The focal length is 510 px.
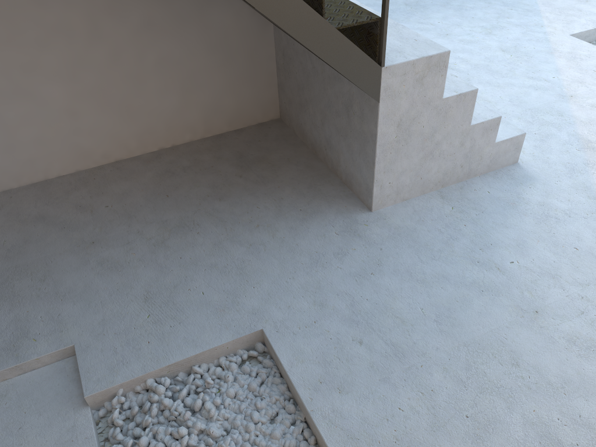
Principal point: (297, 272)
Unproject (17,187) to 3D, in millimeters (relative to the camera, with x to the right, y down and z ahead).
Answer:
(-1575, -474, 2888)

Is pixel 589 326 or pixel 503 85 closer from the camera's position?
pixel 589 326

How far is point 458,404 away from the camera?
1.79 meters

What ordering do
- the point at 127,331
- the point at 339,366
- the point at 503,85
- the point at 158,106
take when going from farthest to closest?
the point at 503,85 → the point at 158,106 → the point at 127,331 → the point at 339,366

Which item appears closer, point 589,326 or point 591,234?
point 589,326

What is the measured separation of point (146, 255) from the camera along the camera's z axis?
2.42m

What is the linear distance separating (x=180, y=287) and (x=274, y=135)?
53.1 inches

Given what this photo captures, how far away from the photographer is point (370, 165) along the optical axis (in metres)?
2.43

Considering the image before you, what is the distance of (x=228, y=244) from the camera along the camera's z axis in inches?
96.6

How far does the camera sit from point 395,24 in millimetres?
2417

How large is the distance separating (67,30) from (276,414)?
210cm

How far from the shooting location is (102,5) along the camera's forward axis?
8.27 feet

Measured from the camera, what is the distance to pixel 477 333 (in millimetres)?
2003

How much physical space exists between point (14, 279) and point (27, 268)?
7 centimetres

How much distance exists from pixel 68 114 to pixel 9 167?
0.44 m

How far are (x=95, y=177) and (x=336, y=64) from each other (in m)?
1.63

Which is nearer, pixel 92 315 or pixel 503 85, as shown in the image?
pixel 92 315

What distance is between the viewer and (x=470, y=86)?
7.85 ft

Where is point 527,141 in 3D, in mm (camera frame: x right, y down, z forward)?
(1338, -760, 2995)

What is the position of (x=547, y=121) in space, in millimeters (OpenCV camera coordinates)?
(1532, -920, 3149)

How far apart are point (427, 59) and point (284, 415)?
1.56 m

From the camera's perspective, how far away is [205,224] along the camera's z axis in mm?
2569

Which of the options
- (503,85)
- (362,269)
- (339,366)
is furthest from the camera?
(503,85)
